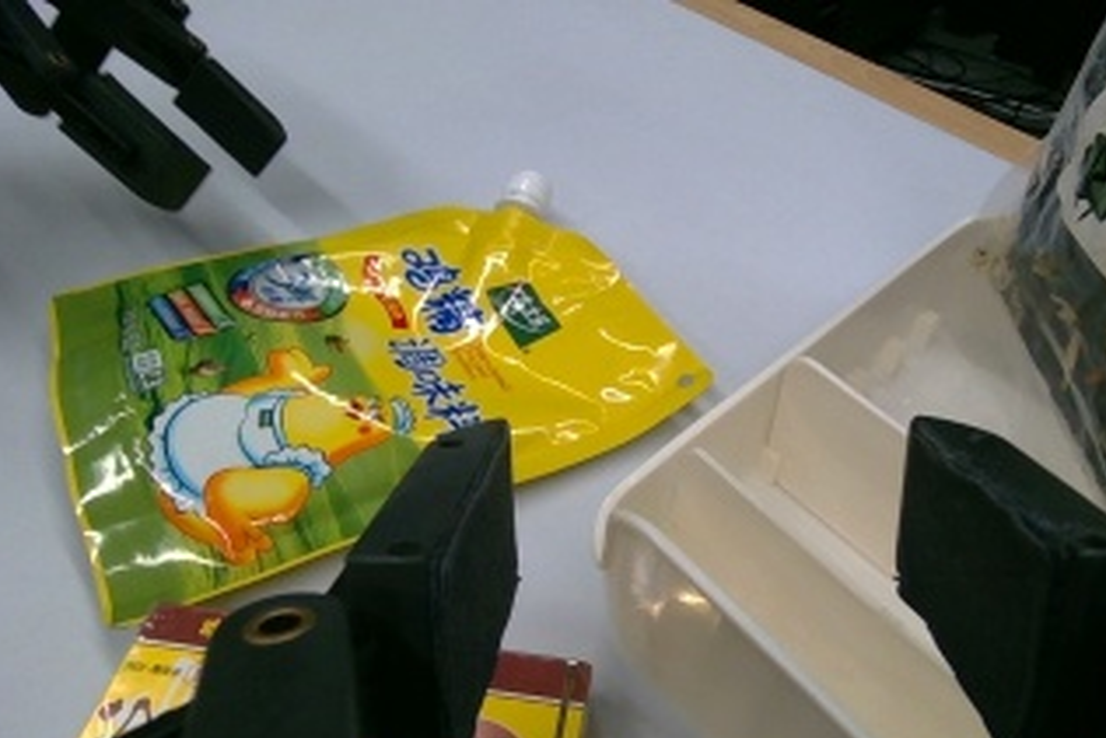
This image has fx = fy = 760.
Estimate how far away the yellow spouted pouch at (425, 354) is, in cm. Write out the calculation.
True size: about 20.0 cm
Edges: (69, 467), (633, 289)
Apparent size = sqrt((633 - 69)^2 + (467 - 289)^2) = 591 px
Depth = focal length * true size / apparent size = 760 * 20.0 / 591 = 25.7 cm
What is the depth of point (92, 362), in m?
0.253
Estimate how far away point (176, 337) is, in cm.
26.2
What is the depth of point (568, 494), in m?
0.261
